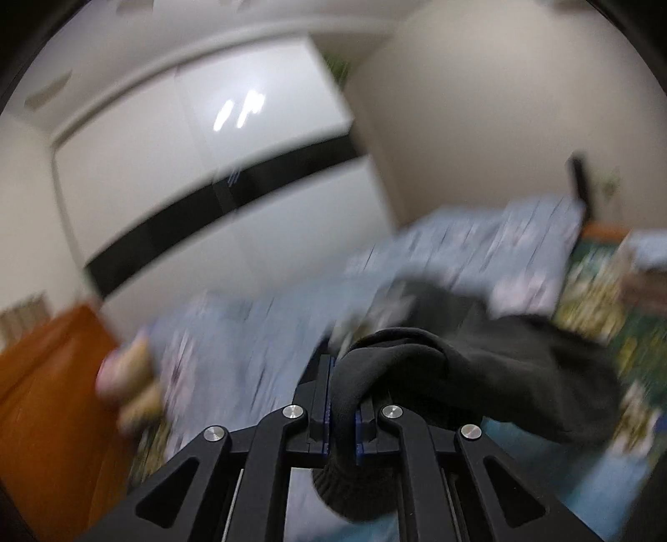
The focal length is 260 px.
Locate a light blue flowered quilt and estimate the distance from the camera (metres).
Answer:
(259, 334), 1.047 metres

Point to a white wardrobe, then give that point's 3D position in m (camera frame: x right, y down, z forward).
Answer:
(209,175), at (-0.764, -0.693, 1.285)

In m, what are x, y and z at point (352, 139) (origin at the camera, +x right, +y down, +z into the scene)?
(0.112, -1.093, 1.617)

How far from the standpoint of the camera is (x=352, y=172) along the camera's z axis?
1.676 metres

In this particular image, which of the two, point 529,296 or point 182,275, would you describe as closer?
point 529,296

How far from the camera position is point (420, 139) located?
2306 mm

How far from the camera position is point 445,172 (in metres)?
2.325

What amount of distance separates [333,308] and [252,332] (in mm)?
353

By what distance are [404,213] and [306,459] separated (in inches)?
138.64

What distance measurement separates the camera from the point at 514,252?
75.6 cm

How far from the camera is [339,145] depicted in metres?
1.586

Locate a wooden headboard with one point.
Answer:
(46,400)

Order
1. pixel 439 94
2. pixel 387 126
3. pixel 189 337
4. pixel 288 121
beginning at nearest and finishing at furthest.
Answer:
pixel 189 337
pixel 288 121
pixel 439 94
pixel 387 126

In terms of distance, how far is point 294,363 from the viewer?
0.811m

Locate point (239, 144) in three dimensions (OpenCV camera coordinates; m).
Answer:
(-0.603, -0.903, 1.311)

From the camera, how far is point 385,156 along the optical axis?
290.2 centimetres

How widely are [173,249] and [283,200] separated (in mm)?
744

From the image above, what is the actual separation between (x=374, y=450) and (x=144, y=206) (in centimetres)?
168.1

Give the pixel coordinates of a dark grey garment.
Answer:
[480, 371]

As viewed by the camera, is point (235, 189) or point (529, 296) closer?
point (529, 296)

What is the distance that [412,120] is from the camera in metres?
2.196
